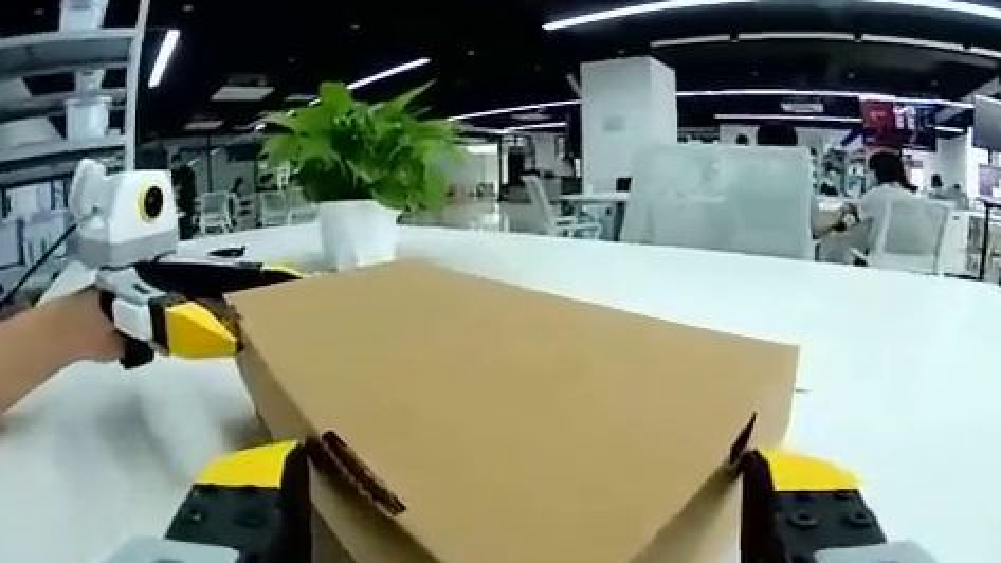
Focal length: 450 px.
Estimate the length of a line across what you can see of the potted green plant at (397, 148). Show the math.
True span ≈ 26.7 cm
Opposite edges: (311, 198), (446, 121)
Span in the image = sqrt((446 - 311)^2 + (198 - 121)^2) = 155 px
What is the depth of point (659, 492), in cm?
8.7
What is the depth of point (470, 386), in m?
0.144
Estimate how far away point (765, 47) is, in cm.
417.2
